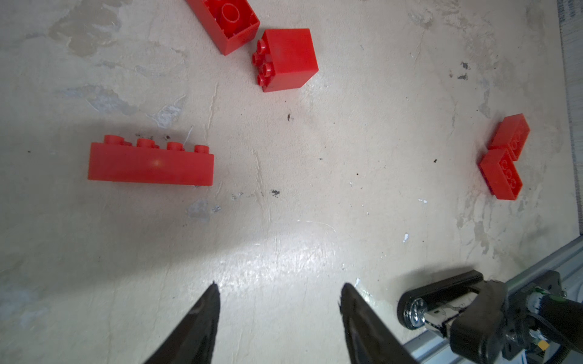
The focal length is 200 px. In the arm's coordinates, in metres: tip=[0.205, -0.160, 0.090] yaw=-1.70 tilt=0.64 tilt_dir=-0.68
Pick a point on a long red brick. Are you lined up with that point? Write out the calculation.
Long red brick: at (151, 163)
Going straight down, the gripper lands at: (242, 249)
Error right in the image ≈ -0.060 m
Error up in the image ≈ 0.060 m
Image right, in the arm's axes = (cos(yaw), sin(yaw)) = (cos(-1.70), sin(-1.70)) = (-0.129, -0.992)
Image up, in the arm's axes = (-sin(yaw), cos(yaw)) = (0.992, -0.129)
Move = error right · image right + error up · image up = -0.060 · (-0.129, -0.992) + 0.060 · (0.992, -0.129) = (0.067, 0.052) m
New position = tip + move = (0.205, -0.160) + (0.067, 0.052) = (0.272, -0.108) m
Distance to move = √(0.067² + 0.052²) = 0.085 m
Lined up (within 0.02 m)? 0.085 ≥ 0.02, so no
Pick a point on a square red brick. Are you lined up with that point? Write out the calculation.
Square red brick: at (286, 60)
Going straight down, the gripper lands at: (242, 249)
Error right in the image ≈ 0.024 m
Error up in the image ≈ 0.136 m
Image right, in the arm's axes = (cos(yaw), sin(yaw)) = (cos(-1.70), sin(-1.70)) = (-0.129, -0.992)
Image up, in the arm's axes = (-sin(yaw), cos(yaw)) = (0.992, -0.129)
Move = error right · image right + error up · image up = 0.024 · (-0.129, -0.992) + 0.136 · (0.992, -0.129) = (0.132, -0.041) m
New position = tip + move = (0.205, -0.160) + (0.132, -0.041) = (0.337, -0.201) m
Distance to move = √(0.132² + (-0.041)²) = 0.138 m
Lined up (within 0.02 m)? 0.138 ≥ 0.02, so no
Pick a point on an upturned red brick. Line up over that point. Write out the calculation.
Upturned red brick: at (227, 21)
Going straight down, the gripper lands at: (242, 249)
Error right in the image ≈ -0.018 m
Error up in the image ≈ 0.160 m
Image right, in the arm's axes = (cos(yaw), sin(yaw)) = (cos(-1.70), sin(-1.70)) = (-0.129, -0.992)
Image up, in the arm's axes = (-sin(yaw), cos(yaw)) = (0.992, -0.129)
Move = error right · image right + error up · image up = -0.018 · (-0.129, -0.992) + 0.160 · (0.992, -0.129) = (0.161, -0.003) m
New position = tip + move = (0.205, -0.160) + (0.161, -0.003) = (0.366, -0.163) m
Distance to move = √(0.161² + (-0.003)²) = 0.161 m
Lined up before the move (within 0.02 m)? 0.161 ≥ 0.02, so no
